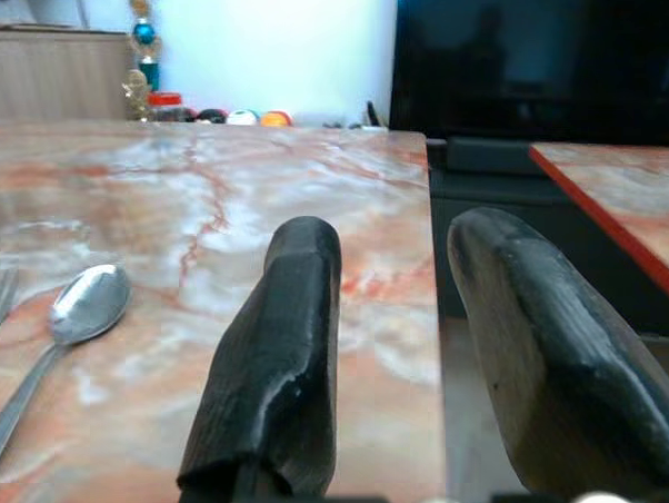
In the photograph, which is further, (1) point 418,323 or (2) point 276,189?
(2) point 276,189

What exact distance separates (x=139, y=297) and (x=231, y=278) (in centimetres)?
6.0

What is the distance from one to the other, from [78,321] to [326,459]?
0.733 feet

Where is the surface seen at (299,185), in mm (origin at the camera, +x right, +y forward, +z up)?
(-41, 523, 76)

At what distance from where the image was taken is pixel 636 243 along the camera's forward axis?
0.409 m

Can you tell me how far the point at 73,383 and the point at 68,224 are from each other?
0.226 m

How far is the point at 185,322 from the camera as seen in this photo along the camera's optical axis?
26.8cm

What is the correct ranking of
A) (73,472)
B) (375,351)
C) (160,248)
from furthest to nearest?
1. (160,248)
2. (375,351)
3. (73,472)

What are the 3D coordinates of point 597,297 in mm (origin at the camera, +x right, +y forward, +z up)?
(38, 64, -7)

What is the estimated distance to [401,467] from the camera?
183 millimetres

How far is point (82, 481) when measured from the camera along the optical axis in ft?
0.571

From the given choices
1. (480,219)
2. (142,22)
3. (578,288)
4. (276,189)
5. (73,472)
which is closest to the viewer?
(578,288)

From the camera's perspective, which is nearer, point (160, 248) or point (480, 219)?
point (480, 219)

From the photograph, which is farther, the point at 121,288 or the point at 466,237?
the point at 121,288

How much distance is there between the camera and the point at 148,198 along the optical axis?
46.4cm

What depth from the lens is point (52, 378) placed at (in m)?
0.220

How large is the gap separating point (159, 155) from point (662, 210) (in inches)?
24.74

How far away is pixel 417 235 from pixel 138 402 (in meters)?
0.265

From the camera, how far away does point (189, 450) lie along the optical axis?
64 mm

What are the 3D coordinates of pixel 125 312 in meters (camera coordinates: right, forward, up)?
(-0.126, 0.273, -0.037)

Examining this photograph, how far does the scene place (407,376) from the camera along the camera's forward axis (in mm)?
233

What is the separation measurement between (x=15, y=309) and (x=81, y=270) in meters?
0.053

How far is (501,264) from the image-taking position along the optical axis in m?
0.074
